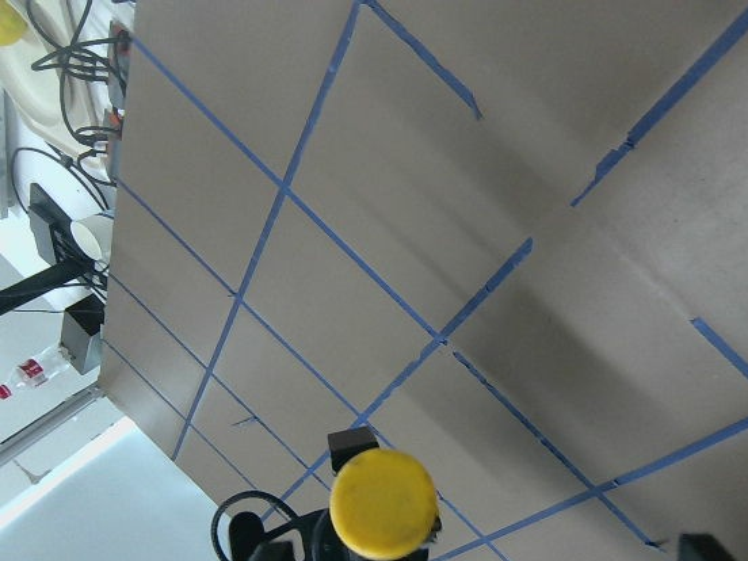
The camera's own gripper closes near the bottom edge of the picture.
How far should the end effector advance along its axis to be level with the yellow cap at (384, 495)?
17.4 centimetres
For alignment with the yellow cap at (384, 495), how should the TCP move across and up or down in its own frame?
left by 4.0 centimetres; down by 5.3 centimetres
